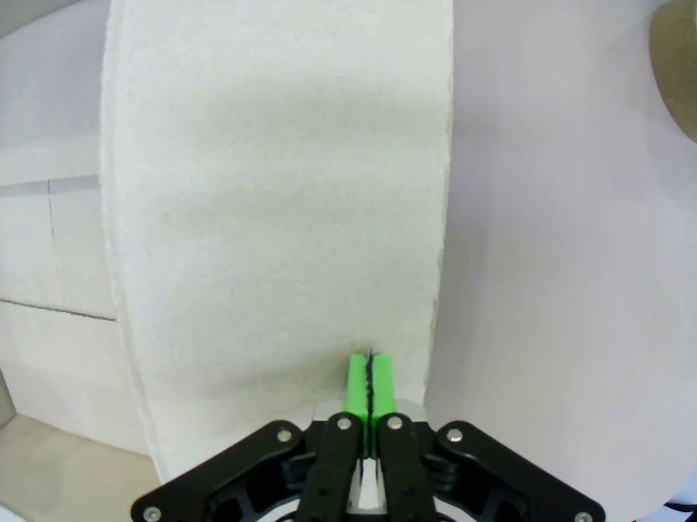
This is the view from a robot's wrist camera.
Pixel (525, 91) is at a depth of 178 mm.
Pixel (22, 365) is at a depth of 263 mm.
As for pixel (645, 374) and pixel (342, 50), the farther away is pixel (645, 374).
